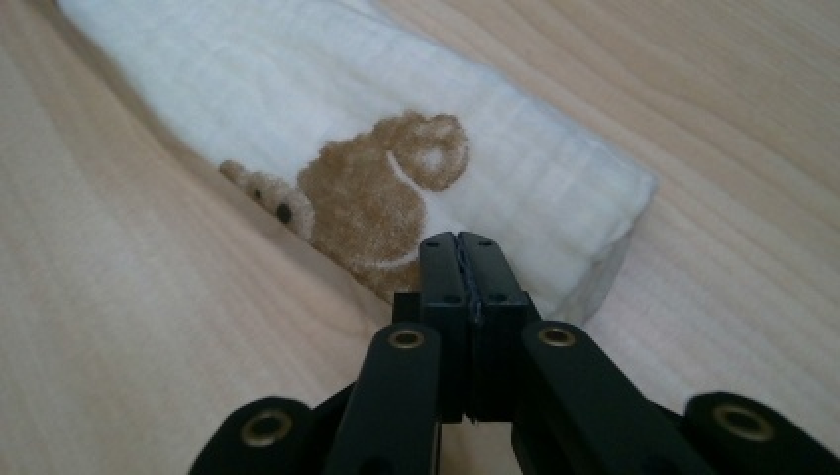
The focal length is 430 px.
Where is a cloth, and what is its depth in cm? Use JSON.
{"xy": [375, 135], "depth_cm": 12.2}
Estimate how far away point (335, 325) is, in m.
0.115
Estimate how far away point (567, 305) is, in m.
0.095
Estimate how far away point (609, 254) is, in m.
0.101
